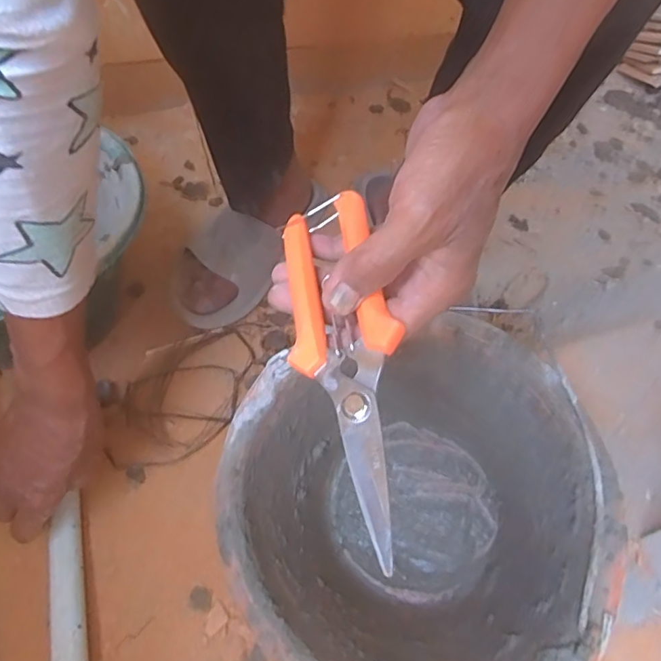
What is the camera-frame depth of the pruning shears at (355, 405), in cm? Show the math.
Opposite edges: (363, 198), (381, 569)
Real size parallel to the image plane ≈ 18.6 cm
Apparent size = √((381 - 363)² + (569 - 198)²) = 371 px
Focal length ≈ 520 px
Depth = focal length × real size / apparent size = 520 × 18.6 / 371 = 26.1 cm
